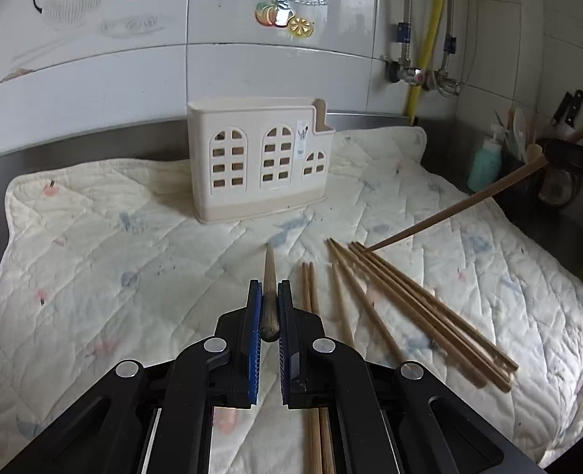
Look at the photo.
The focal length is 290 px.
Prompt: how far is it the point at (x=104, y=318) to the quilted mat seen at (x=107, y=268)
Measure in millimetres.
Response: Approx. 71mm

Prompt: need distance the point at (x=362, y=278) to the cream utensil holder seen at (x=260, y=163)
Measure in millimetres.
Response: Approx. 177mm

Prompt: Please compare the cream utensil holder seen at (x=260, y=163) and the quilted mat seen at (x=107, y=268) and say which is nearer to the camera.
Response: The quilted mat

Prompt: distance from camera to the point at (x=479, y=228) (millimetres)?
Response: Approx. 386mm

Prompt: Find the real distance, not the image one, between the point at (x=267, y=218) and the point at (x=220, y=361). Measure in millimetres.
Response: Approx. 298mm

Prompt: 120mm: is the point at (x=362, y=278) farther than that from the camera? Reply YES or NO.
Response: YES

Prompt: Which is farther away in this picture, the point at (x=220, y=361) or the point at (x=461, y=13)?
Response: The point at (x=461, y=13)

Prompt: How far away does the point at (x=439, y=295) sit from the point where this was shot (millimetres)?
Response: Approx. 272mm

